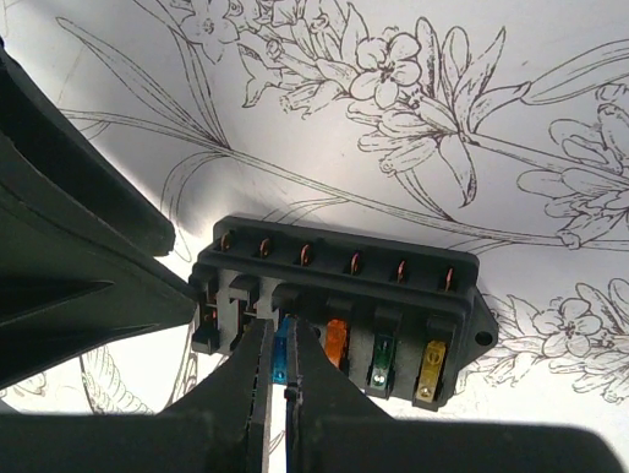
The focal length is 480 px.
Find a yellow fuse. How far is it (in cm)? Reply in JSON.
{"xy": [435, 349], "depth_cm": 13.9}
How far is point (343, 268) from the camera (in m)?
0.157
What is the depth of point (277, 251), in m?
0.166
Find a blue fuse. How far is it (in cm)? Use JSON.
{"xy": [279, 342], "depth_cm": 12.1}
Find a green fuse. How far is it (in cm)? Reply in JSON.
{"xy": [383, 342], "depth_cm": 14.4}
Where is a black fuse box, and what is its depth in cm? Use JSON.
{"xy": [413, 311], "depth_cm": 14.4}
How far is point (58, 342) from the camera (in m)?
0.140
